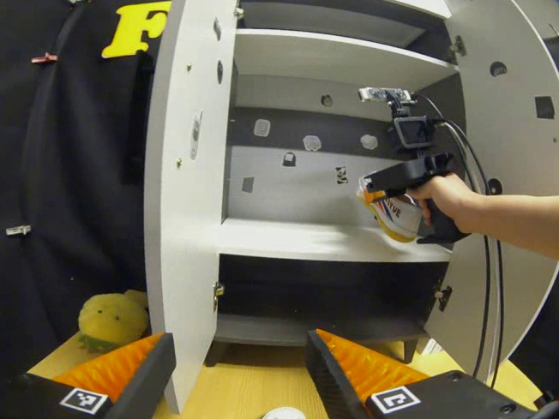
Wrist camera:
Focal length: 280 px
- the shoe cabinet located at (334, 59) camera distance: 532 mm.
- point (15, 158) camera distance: 563 mm.
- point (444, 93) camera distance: 497 mm.
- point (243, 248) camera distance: 443 mm.
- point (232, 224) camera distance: 620 mm.
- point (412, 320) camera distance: 518 mm.
